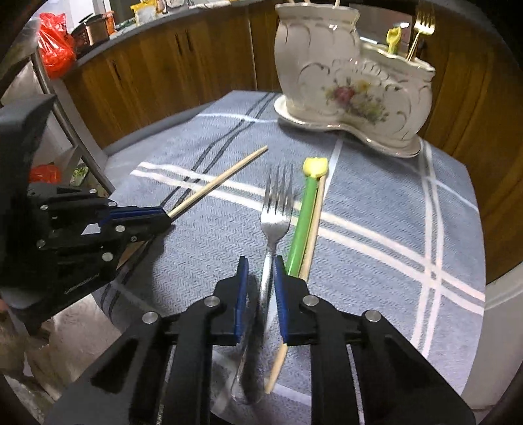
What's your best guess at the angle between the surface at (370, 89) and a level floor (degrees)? 85 degrees
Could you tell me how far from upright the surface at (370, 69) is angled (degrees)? 27 degrees
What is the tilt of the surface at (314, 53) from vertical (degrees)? 7 degrees
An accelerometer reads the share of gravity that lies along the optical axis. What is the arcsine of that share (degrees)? 56 degrees
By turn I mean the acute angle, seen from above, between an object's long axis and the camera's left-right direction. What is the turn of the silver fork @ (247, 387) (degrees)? 81 degrees
